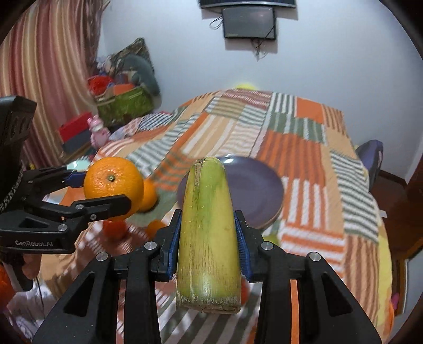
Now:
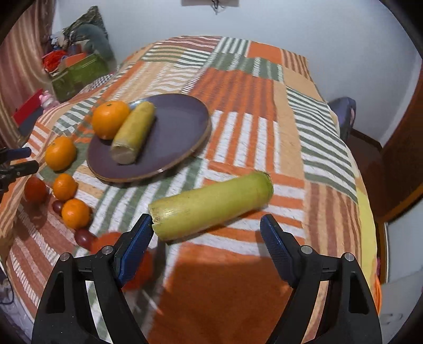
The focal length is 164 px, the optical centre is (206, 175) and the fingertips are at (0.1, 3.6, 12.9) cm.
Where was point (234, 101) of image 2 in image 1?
[294, 167]
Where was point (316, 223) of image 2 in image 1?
[349, 262]
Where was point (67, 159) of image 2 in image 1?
[150, 203]
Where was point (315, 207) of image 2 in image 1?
[350, 252]
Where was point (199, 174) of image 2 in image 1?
[279, 230]
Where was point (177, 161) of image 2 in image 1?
[267, 223]
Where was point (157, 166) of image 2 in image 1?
[251, 224]
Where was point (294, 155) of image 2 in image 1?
[338, 215]
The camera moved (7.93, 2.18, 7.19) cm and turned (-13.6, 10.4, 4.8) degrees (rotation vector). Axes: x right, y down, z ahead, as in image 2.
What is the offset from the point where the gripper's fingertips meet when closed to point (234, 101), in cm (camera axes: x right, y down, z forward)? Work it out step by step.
Same point in image 1: (294, 167)
Lens distortion: too large to triangulate
Depth by eye ~ 27.1 cm
Right of the camera ~ 5.0 cm
Down from the camera ~ -13.3 cm
From the fingertips = (right, down, depth) - fingertips = (5.0, -13.3, 27.1) - (0.1, 3.6, 12.9) = (4.9, -16.9, 14.2) cm
Would the fingertips close on that exact spot? no
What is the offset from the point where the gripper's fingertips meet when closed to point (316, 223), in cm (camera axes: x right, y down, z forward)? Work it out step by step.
Same point in image 1: (349, 262)
Lens distortion: too large to triangulate
Depth by eye ~ 14.1 cm
Right of the camera ~ 11.8 cm
Down from the camera ~ 5.2 cm
From the fingertips = (right, down, depth) - fingertips = (11.8, 5.2, 14.1) - (0.1, 3.6, 12.9) = (11.7, 1.6, 1.2) cm
Would the fingertips close on that exact spot? no
